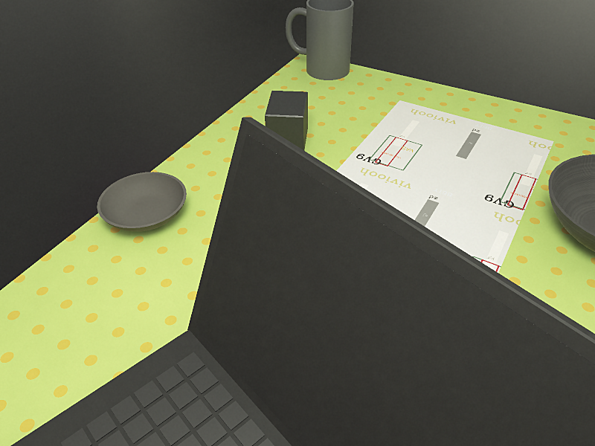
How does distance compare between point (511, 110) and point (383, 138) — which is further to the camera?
point (511, 110)

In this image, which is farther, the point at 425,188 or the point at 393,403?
the point at 425,188

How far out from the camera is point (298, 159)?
0.321 metres

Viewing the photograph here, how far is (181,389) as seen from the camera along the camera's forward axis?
0.391 meters

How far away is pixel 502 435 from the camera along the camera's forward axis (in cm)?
24.9

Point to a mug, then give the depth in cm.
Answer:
(325, 37), 73.8 cm

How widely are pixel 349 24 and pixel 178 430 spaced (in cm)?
59.5

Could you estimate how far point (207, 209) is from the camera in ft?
1.854

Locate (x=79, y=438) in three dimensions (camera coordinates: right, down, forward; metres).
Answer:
(-0.155, 0.153, 0.364)

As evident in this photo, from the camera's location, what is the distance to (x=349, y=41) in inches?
29.85

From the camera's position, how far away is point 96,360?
426 millimetres

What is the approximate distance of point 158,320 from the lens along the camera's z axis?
17.93 inches

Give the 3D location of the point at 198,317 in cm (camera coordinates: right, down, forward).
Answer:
(-8.1, 7.8, 42.0)

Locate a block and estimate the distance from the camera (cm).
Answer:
[288,115], 60.1 cm

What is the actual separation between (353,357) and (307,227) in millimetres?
85

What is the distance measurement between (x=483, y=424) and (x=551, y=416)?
0.113 ft

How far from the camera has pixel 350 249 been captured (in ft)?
0.986

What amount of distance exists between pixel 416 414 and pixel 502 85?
2755 mm

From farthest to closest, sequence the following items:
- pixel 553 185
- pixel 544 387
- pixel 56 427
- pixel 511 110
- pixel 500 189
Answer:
pixel 511 110 → pixel 500 189 → pixel 553 185 → pixel 56 427 → pixel 544 387
